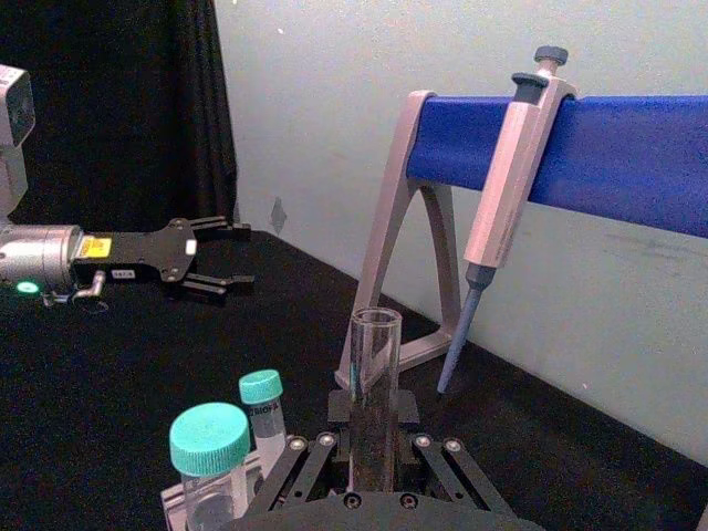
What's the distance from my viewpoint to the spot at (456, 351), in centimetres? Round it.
Roughly 30 cm from the viewpoint.

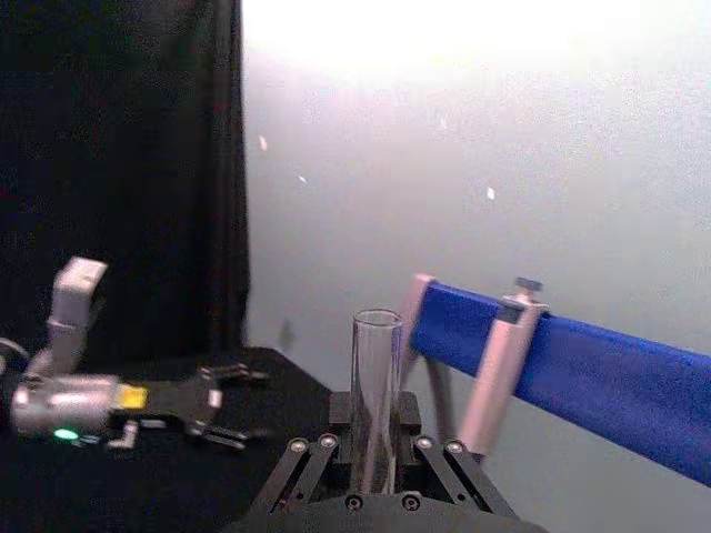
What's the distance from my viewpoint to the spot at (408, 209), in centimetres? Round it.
Roughly 60 cm from the viewpoint.

